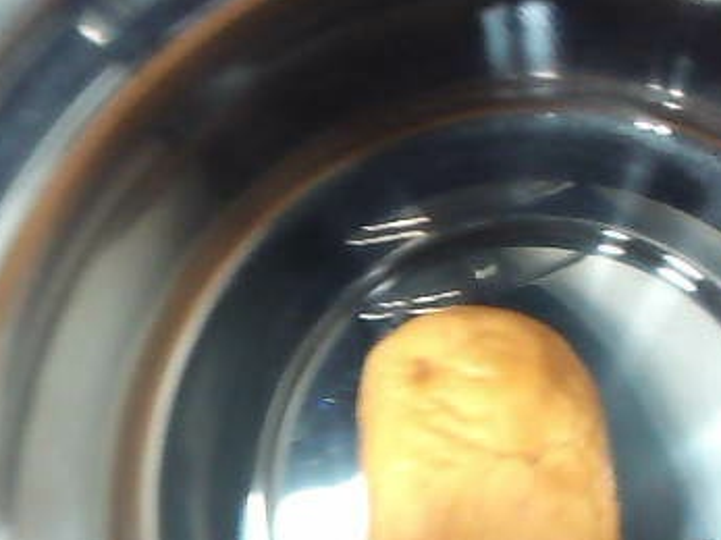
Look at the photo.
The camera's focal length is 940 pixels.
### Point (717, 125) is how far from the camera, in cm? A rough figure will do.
19

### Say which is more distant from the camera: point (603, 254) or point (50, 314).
point (603, 254)

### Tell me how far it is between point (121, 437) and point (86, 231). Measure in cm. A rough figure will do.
5

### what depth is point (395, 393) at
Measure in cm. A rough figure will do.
18

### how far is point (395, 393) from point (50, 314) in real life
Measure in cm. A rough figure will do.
7

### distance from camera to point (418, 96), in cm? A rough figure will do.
20

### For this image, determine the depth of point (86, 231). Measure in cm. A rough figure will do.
18

